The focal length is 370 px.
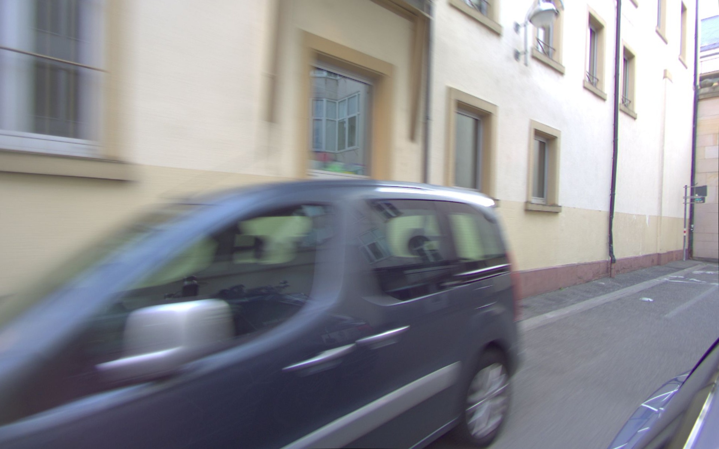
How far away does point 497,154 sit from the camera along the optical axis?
6585mm

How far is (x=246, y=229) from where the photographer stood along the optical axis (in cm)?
154

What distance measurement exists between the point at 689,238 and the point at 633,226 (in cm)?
641

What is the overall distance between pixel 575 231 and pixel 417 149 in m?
5.66

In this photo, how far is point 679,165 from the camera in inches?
584

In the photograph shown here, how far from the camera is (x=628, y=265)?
36.6ft

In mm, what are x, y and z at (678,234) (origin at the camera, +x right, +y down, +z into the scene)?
(13057, 531, 14971)

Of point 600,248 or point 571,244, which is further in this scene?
point 600,248

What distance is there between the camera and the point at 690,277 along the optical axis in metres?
10.4

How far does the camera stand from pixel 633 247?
37.6 ft

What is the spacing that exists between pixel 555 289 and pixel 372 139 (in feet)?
18.7

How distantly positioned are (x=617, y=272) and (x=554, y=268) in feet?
11.5

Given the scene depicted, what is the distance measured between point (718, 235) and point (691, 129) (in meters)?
4.60

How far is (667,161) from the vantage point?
1334 centimetres

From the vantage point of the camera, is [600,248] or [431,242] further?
[600,248]

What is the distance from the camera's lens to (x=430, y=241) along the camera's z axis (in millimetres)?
2575

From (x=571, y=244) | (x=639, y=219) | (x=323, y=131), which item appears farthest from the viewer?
(x=639, y=219)

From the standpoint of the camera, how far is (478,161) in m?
6.65

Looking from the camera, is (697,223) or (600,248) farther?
(697,223)

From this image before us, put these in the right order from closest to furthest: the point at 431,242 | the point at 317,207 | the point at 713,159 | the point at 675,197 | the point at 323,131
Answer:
1. the point at 317,207
2. the point at 431,242
3. the point at 323,131
4. the point at 675,197
5. the point at 713,159

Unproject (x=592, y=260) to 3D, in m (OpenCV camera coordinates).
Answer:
(5.99, 0.99, 9.38)

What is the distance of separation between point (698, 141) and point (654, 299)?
13.9 meters

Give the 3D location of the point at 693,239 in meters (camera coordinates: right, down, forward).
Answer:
(15.14, 0.84, 16.62)
